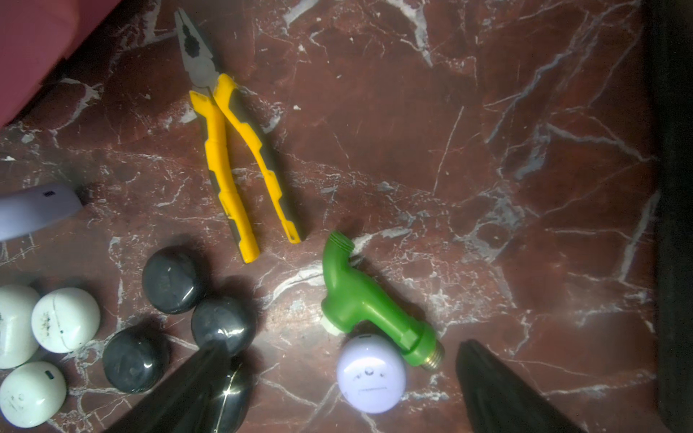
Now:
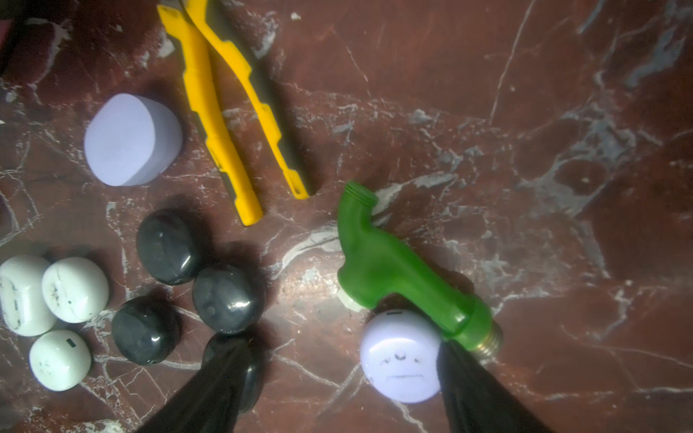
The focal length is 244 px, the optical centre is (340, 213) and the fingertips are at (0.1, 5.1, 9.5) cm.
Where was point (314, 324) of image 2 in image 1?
[297, 348]
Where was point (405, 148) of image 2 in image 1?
[375, 208]
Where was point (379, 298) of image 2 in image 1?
[353, 324]
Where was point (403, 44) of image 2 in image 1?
[374, 136]
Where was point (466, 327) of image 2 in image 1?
[417, 346]
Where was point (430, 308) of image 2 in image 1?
[392, 332]
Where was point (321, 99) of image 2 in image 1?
[313, 167]
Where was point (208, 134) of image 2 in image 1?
[221, 189]
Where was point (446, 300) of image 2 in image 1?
[404, 325]
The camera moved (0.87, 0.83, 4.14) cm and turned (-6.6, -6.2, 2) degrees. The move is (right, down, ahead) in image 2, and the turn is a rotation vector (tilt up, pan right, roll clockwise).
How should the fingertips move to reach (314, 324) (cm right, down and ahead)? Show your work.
Match in image 1: (297, 348)
Lens distortion: small
Corrected for the turn = (297, 348) rotated by (6.6, 6.2, -2) degrees = (329, 313)
Disparity in x = 329 - 314 = 15 px
Pixels from centre = 329 - 340 = -11 px
Depth = (focal length · move right - pixels from centre · move ahead) / disparity = (244 · 0.87 - (-11) · 4.14) / 15 = (212.28 - (-45.54)) / 15 = 257.82 / 15 = 17.2 cm
Right of the camera ≈ -1.9 cm
Down from the camera ≈ 7.3 cm
Offset = (right, down, depth) - fingertips = (-1.9, 7.3, 17.2) - (0.1, 5.1, 9.5) = (-2.0, 2.2, 7.7) cm
Is that point where the fingertips would close? no
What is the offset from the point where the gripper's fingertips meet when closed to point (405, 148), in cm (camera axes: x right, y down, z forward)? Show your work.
Match in image 1: (375, 208)
Lens distortion: small, but non-square pixels can throw off triangulation
Depth ≈ 13.4 cm
Right of the camera ≈ 3.6 cm
Down from the camera ≈ -3.3 cm
Offset = (right, down, depth) - fingertips = (3.6, -3.3, 13.4) - (0.1, 5.1, 9.5) = (3.5, -8.4, 3.9) cm
Is that point where the fingertips would close? no
